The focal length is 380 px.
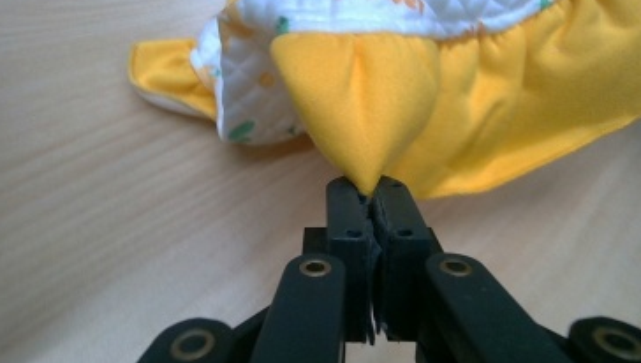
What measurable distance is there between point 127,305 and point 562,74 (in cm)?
20.0

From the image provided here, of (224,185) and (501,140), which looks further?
(224,185)

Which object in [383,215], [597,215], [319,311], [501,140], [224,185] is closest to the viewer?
[319,311]

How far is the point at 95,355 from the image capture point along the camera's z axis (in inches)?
5.57

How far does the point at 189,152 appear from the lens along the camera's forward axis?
196 millimetres

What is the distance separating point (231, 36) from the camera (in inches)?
5.51

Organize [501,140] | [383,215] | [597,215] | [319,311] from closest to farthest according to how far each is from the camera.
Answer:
[319,311] < [383,215] < [501,140] < [597,215]

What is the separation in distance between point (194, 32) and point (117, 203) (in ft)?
0.41

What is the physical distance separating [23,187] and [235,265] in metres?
0.10

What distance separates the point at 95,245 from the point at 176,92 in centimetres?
8.6

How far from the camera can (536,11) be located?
153 millimetres

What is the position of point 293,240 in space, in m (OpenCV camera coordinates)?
(-0.013, 0.028, 0.180)

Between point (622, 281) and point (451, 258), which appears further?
point (622, 281)

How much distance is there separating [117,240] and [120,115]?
71 millimetres

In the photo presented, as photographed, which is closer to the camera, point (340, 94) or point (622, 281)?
point (340, 94)

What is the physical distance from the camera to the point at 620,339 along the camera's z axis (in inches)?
2.25

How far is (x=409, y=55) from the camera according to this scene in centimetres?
11.2

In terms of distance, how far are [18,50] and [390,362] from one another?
249mm

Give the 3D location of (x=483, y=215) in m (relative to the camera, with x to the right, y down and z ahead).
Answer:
(0.090, 0.019, 0.210)

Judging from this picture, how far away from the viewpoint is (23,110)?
0.19 metres

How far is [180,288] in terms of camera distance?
0.16 m

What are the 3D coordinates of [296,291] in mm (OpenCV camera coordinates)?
(-4, 19, 67)

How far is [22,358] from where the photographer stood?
13.7 cm
